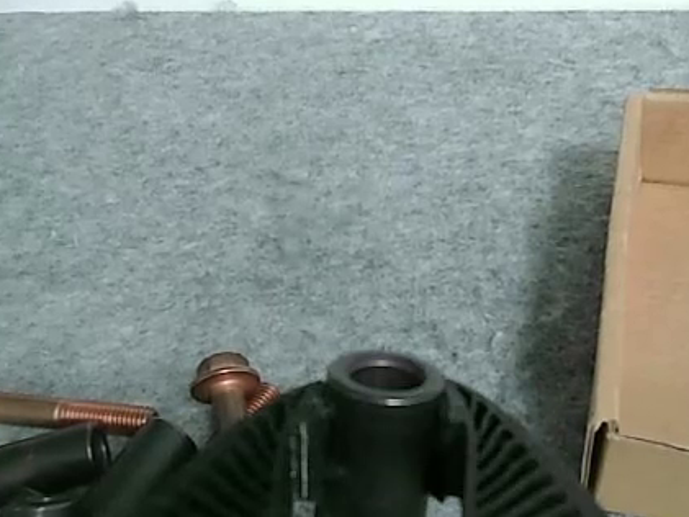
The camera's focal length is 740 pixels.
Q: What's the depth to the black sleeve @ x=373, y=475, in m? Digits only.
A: 0.120
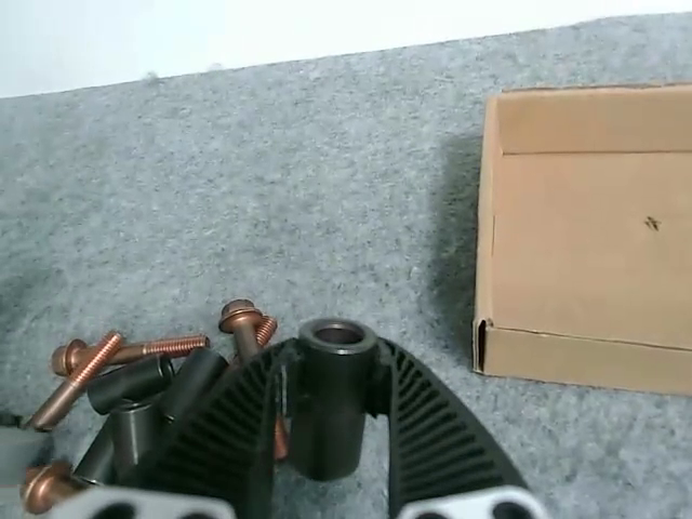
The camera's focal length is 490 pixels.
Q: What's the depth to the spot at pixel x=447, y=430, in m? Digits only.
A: 0.091
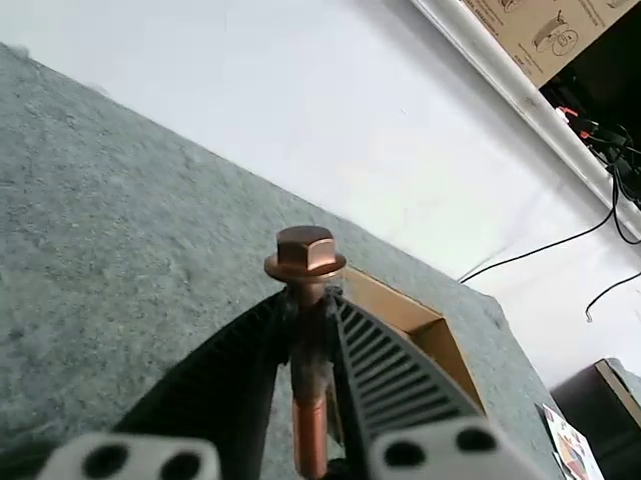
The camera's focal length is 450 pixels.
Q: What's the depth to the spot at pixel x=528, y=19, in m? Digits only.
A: 0.482
